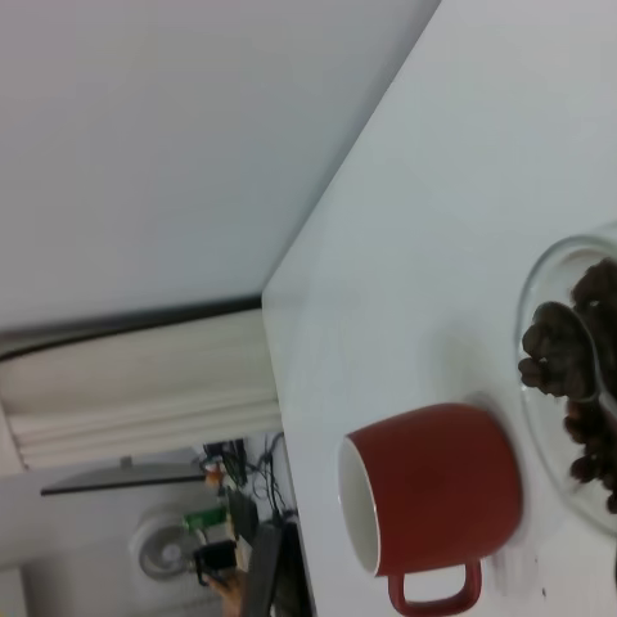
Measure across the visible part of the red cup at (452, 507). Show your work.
True span ~ 10.6 cm
Endpoints: (348, 534), (520, 490)
Span in the image = sqrt((520 - 348)**2 + (534 - 490)**2) = 178 px
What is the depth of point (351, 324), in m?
0.703
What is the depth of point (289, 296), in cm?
91.3
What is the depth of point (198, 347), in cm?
105.5
